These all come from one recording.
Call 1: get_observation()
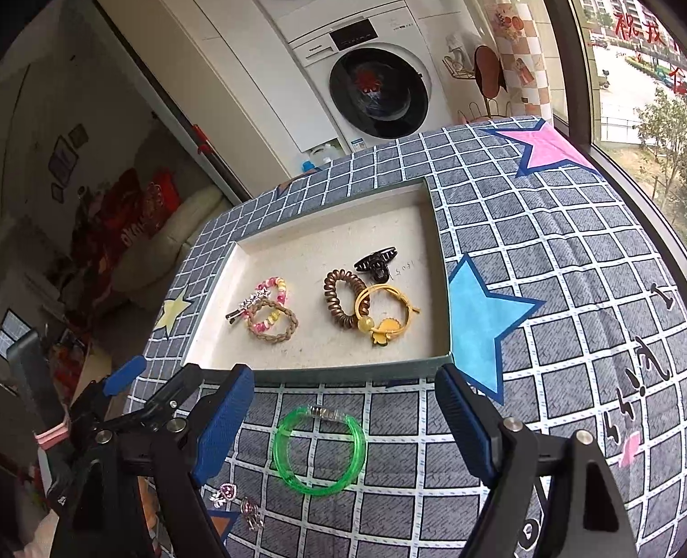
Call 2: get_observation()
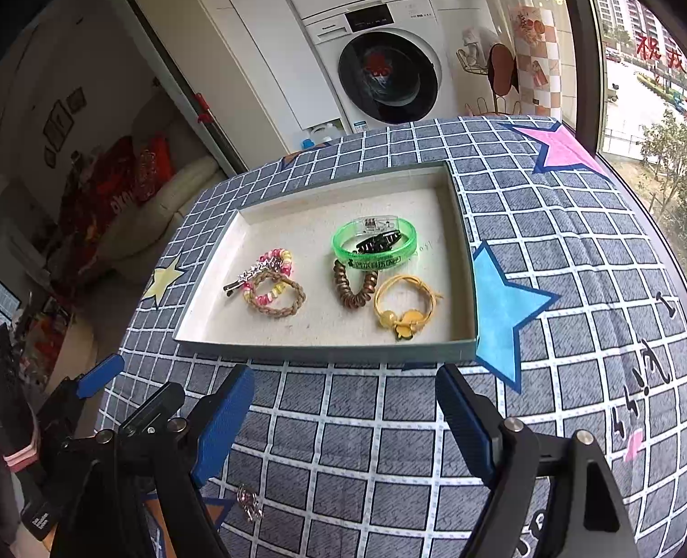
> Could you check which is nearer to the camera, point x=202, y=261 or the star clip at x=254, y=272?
The star clip at x=254, y=272.
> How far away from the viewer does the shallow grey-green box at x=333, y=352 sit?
18.9 centimetres.
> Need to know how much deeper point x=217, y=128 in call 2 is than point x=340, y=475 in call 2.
86.1 centimetres.
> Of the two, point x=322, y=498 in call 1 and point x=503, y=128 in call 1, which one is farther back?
Point x=503, y=128 in call 1.
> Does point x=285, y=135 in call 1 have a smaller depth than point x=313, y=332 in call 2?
No.
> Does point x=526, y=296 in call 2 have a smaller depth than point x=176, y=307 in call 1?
Yes.
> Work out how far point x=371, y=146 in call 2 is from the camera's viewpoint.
41.4 centimetres.
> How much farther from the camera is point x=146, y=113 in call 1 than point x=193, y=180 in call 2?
42.0 centimetres.
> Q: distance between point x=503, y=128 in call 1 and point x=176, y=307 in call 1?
64.2 centimetres.
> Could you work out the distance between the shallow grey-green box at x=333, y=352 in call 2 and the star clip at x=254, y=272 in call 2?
15.5 centimetres.
